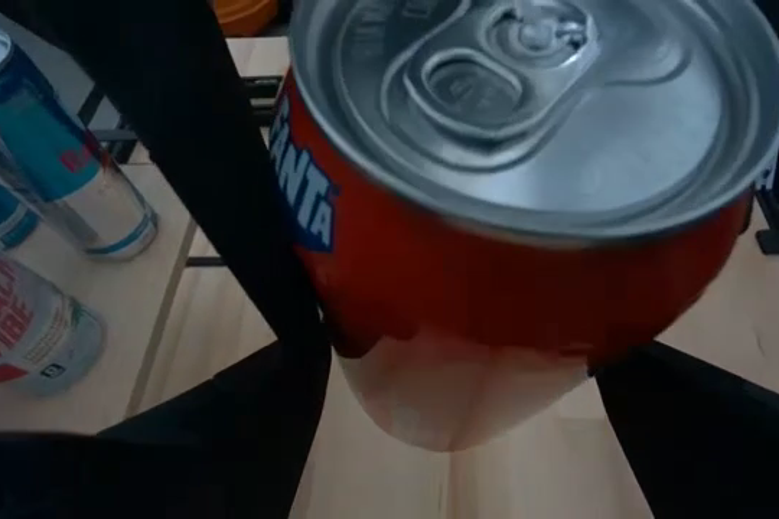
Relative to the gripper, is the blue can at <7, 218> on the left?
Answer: Yes.
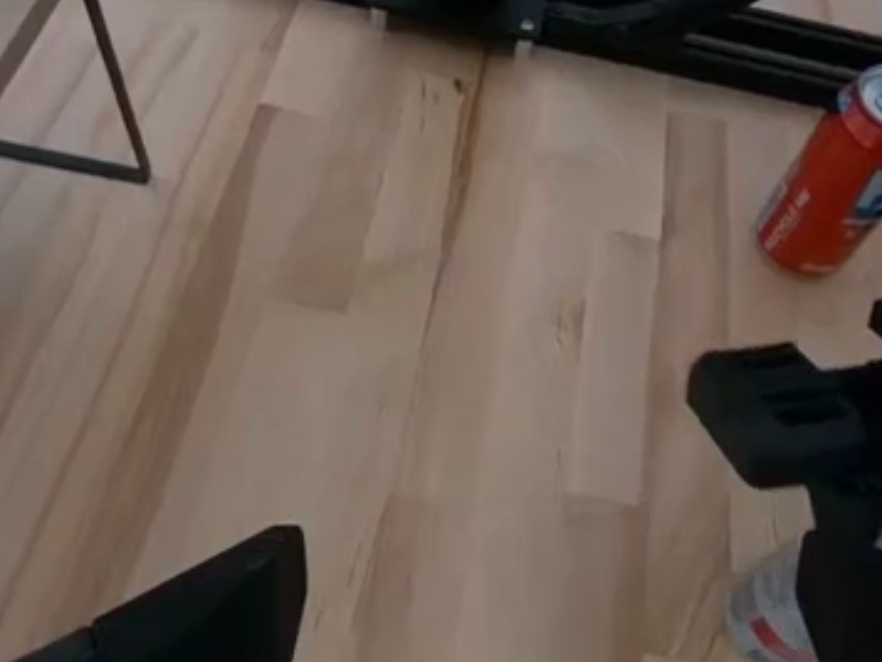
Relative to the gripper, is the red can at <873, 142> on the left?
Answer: No.
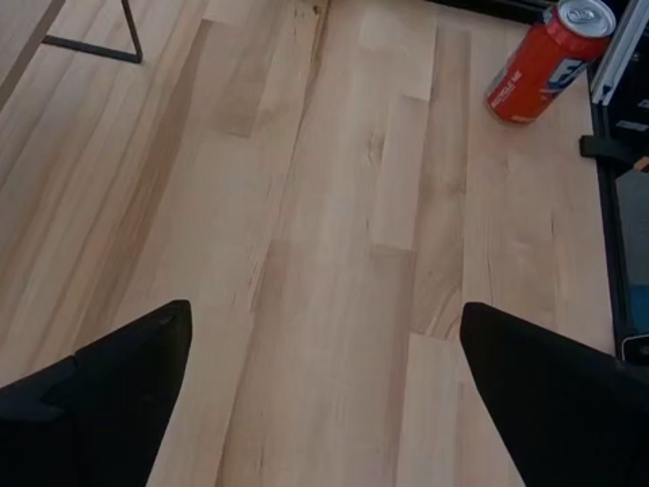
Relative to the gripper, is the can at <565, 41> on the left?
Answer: No.
